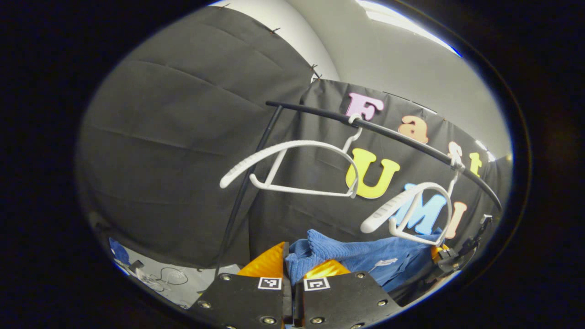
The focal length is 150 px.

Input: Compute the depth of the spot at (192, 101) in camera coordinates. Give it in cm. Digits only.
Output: 50.1
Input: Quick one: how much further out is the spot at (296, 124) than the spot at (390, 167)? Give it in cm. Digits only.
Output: 32.1
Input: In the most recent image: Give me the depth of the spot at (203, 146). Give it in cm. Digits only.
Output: 62.6
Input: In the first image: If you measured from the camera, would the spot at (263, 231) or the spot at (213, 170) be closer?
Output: spot at (213, 170)
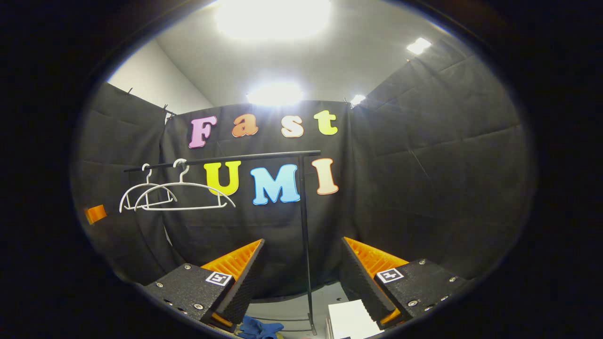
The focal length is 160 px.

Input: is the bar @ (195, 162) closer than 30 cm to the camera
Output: nope
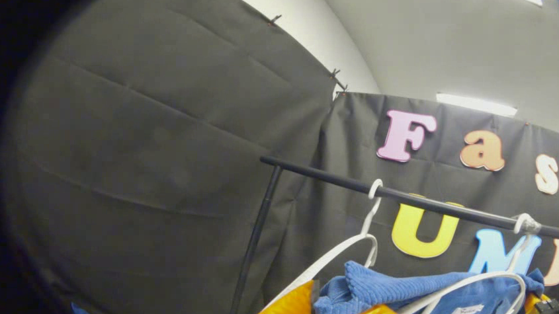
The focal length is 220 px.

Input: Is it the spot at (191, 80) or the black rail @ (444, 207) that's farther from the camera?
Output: spot at (191, 80)
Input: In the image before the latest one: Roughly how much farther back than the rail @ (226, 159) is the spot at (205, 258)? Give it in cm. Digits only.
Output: 44.0
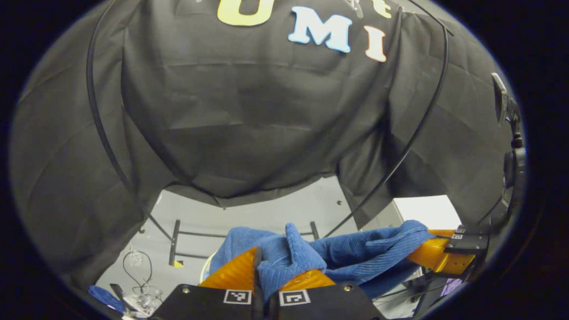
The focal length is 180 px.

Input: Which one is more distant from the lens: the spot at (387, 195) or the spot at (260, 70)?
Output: spot at (387, 195)
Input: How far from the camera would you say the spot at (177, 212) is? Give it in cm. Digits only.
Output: 87.9
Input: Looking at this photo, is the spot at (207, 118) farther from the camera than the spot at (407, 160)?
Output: nope
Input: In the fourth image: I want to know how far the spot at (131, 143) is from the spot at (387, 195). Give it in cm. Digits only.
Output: 176.6
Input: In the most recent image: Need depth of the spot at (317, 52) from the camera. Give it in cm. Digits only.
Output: 66.1
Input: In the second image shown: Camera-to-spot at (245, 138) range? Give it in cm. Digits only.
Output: 112.8
